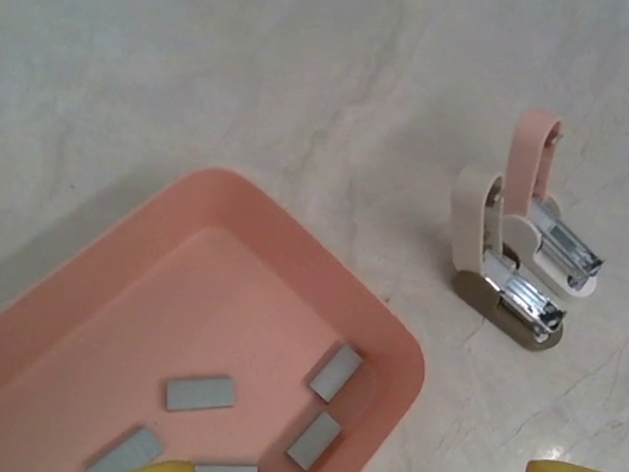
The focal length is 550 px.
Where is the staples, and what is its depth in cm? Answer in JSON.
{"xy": [336, 371], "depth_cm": 24.9}
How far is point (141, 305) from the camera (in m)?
0.240
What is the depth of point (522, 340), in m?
0.284
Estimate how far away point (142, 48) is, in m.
0.285
